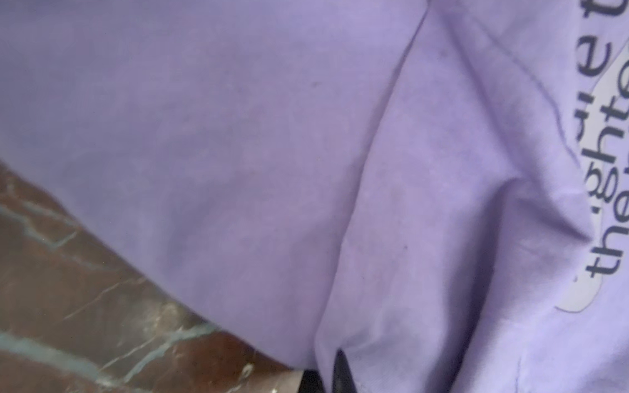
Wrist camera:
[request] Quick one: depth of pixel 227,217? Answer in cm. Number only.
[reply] 8.5
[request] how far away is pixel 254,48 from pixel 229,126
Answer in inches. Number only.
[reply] 0.8
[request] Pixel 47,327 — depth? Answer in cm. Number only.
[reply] 8.3
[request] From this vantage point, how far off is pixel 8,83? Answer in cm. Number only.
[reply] 7.1
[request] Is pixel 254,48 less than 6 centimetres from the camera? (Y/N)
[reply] N.
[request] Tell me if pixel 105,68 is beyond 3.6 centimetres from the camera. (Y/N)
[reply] Y.
